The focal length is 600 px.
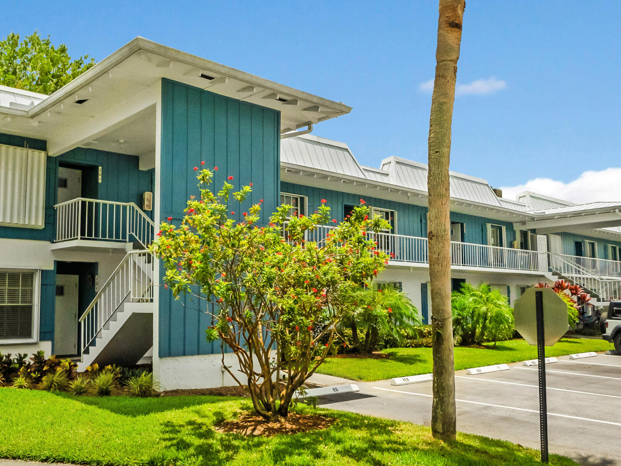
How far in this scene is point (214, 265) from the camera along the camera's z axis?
8.49 meters

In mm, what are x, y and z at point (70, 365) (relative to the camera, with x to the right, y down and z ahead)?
(-4903, 2703, 11969)

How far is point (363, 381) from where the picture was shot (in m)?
14.1

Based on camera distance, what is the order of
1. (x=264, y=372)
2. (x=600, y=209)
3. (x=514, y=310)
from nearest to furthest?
(x=514, y=310)
(x=264, y=372)
(x=600, y=209)

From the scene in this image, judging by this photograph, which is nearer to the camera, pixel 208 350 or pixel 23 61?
pixel 208 350

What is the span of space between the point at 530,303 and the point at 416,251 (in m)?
16.6

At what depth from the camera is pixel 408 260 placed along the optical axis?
895 inches

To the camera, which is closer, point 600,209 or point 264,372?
point 264,372

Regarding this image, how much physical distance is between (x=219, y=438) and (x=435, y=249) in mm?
3698

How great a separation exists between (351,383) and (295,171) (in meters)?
7.65

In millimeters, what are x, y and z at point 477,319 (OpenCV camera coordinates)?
(5752, 3010, 21240)

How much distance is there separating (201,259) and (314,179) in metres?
12.1

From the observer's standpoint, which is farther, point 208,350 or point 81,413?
point 208,350

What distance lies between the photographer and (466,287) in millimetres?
22443

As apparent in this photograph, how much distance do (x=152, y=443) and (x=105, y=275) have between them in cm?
839

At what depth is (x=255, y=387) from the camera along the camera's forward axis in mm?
8717

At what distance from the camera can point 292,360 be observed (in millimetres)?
8737

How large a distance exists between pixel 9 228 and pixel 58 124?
2.68 metres

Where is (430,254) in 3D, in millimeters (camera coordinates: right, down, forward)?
(1537, 278, 7917)

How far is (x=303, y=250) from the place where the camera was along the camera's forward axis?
8.41 m

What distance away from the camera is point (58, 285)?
1526 cm

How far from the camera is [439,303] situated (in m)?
7.60

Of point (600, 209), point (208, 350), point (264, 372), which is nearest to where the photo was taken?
point (264, 372)
